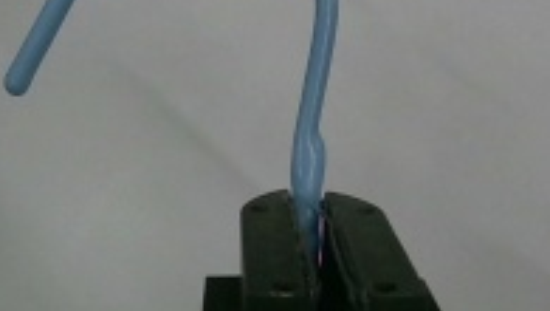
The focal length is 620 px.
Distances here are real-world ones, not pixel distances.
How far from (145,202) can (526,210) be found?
10.7cm

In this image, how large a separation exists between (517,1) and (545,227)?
8.0 cm

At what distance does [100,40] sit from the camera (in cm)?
20.4

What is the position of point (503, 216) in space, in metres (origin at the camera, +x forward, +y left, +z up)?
(0.171, -0.063, -0.017)

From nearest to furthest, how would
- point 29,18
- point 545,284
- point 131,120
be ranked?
point 545,284 → point 131,120 → point 29,18

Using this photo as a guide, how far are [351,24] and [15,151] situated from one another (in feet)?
0.371

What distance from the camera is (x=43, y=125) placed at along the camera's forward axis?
18.8 cm

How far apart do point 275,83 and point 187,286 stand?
0.228 feet

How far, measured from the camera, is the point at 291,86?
19.3 cm

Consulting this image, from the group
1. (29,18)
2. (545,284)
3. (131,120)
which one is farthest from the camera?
(29,18)

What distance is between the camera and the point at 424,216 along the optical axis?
0.562ft

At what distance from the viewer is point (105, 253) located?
16.8 cm

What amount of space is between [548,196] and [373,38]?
7.2 centimetres

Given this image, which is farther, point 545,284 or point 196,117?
point 196,117

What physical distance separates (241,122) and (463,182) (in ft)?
0.220

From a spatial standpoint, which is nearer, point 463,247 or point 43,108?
point 463,247

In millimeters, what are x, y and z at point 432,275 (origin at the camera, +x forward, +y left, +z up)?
(163, -42, -32)

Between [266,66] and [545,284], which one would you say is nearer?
[545,284]

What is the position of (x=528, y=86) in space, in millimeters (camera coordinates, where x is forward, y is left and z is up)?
(191, -77, 21)

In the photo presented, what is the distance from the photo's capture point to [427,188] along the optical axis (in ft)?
0.576

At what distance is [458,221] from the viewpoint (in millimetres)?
170

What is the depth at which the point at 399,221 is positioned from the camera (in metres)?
0.171

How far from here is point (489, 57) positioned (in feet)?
0.645
